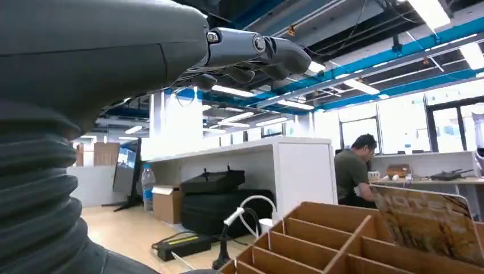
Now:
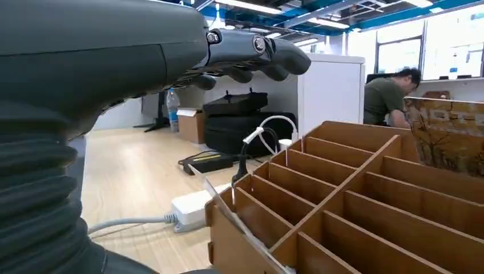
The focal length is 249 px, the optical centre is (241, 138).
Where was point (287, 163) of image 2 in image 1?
[270, 246]
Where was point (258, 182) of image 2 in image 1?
[243, 269]
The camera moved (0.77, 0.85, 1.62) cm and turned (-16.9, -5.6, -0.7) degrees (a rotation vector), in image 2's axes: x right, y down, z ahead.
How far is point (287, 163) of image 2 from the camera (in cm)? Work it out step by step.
Match in image 1: (270, 246)
Lens distortion: small
With the camera's turn undone = (270, 246) rotated by (16.9, 5.6, 0.7) degrees = (291, 168)
Disparity in y = 168 - 163 = 5 px, too small to triangulate
Estimated depth ≈ 27.5 cm
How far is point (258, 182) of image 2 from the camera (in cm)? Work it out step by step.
Match in image 1: (243, 269)
Lens distortion: small
With the camera's turn undone = (243, 269) rotated by (16.9, 5.6, 0.7) degrees = (265, 186)
Disparity in x = 265 - 258 = 7 px, too small to triangulate
Estimated depth ≈ 25.0 cm
